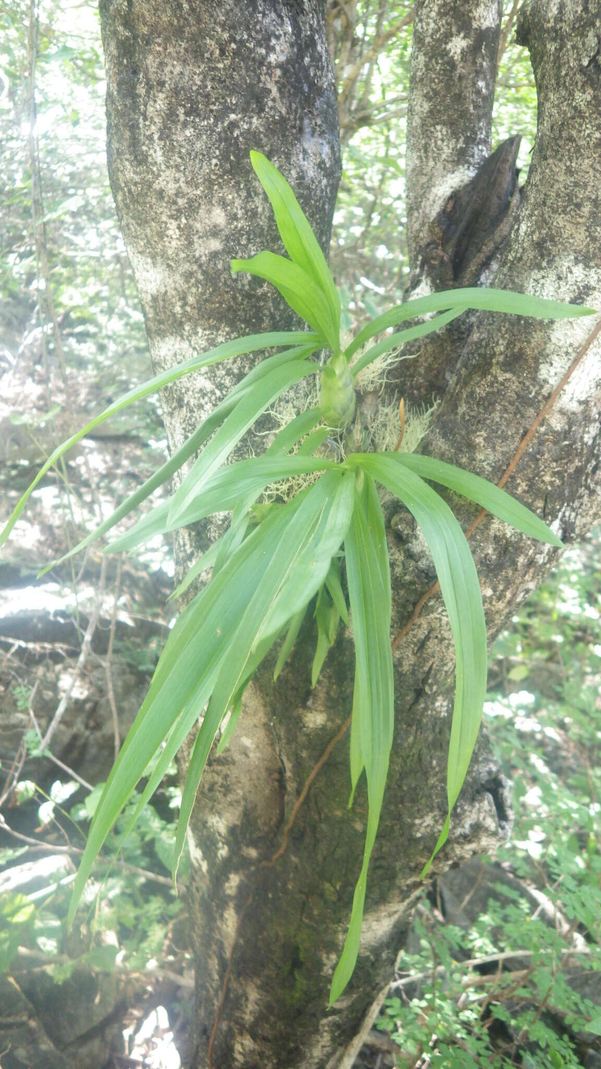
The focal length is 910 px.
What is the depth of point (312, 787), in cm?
82.3
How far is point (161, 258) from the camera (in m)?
0.85
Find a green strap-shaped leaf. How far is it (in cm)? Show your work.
Position in the image: (368, 701)
Endpoints: (334, 1000), (359, 496)
Size in pixels = √((359 - 334)² + (1000 - 496)²) = 505 px
Physical size ≈ 32.7 cm
Depth = focal length × physical size / size in pixels = 910 × 32.7 / 505 = 58.9 cm
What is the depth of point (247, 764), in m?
0.88
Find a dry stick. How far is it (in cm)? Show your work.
Position in the image: (80, 661)
Endpoints: (44, 748), (106, 558)
Size in pixels = √((106 - 44)² + (748 - 558)²) = 200 px
Physical size ≈ 28.9 cm
Depth = focal length × physical size / size in pixels = 910 × 28.9 / 200 = 131.5 cm
